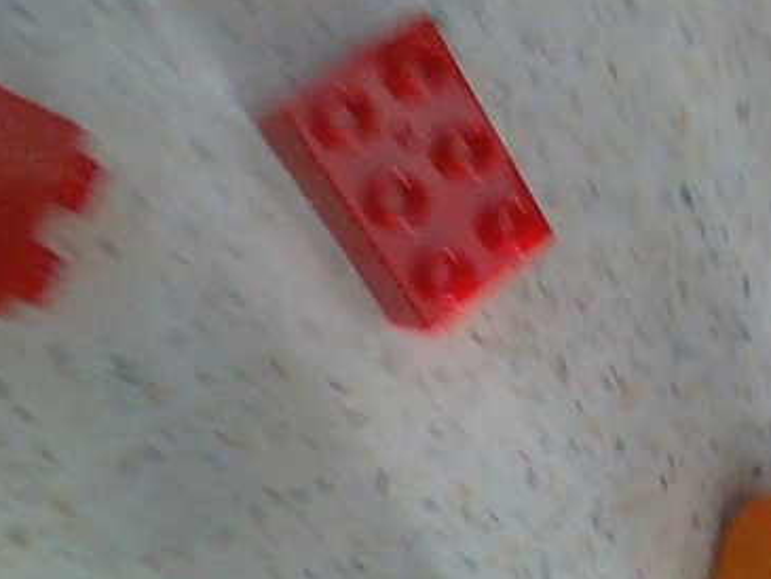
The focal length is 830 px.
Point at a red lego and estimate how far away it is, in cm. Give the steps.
Position in the image: (391, 148)
Endpoints: (341, 65), (489, 286)
Span in the image = sqrt((489 - 341)^2 + (286 - 65)^2) = 266 px
Actual span ≈ 4.5 cm
Distance from the camera = focal length * actual span / span in the image = 830 * 4.5 / 266 = 14.0 cm
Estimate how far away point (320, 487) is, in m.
0.162
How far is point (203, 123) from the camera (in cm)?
14.4
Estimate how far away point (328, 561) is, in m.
0.164
